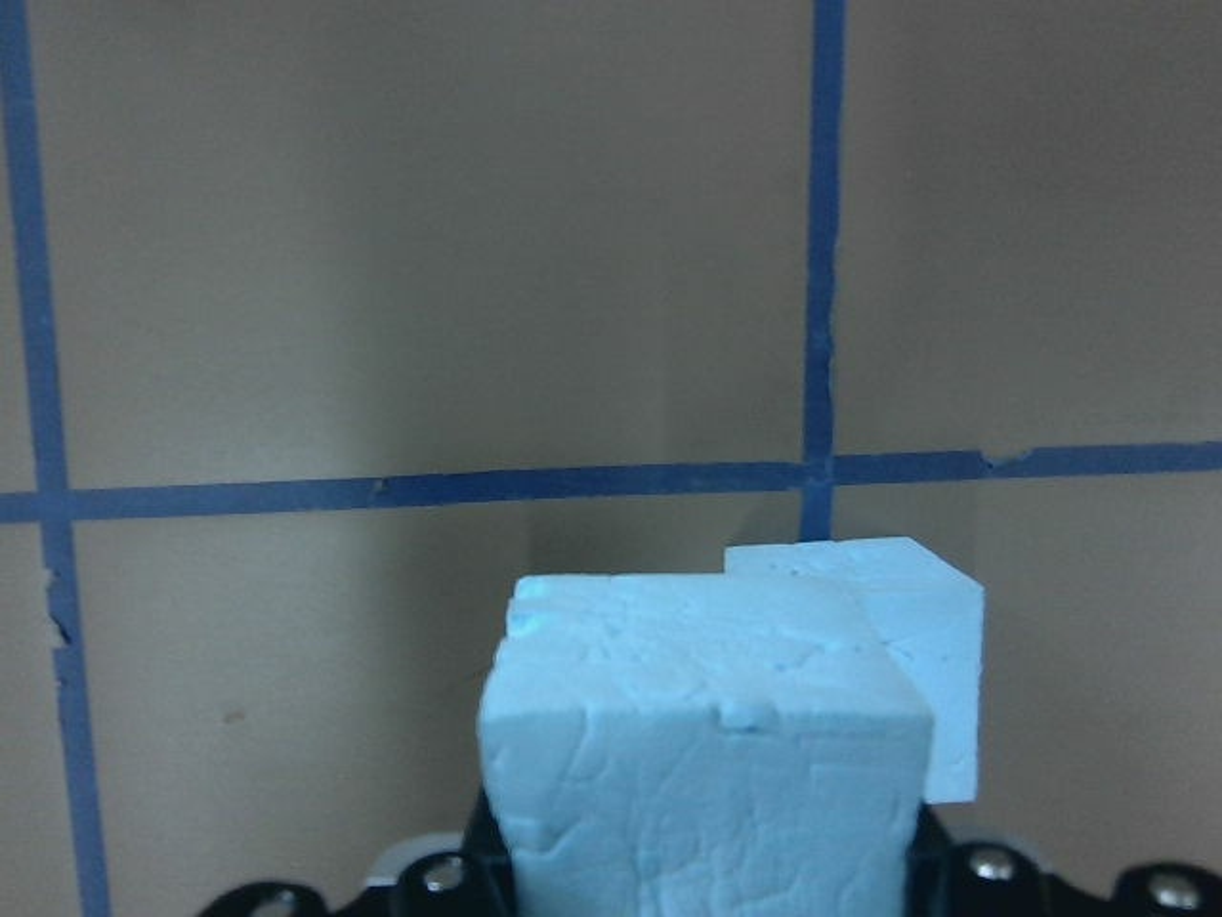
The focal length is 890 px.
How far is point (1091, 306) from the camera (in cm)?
28.3
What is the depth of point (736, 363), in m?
0.280
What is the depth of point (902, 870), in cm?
11.8
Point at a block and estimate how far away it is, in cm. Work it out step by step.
Pixel: (707, 740)
Opposite edges: (480, 746), (928, 746)
Span in the image = 928 - 480 = 448 px
True span ~ 5.9 cm
Depth = focal length * true span / span in the image = 890 * 5.9 / 448 = 11.7 cm
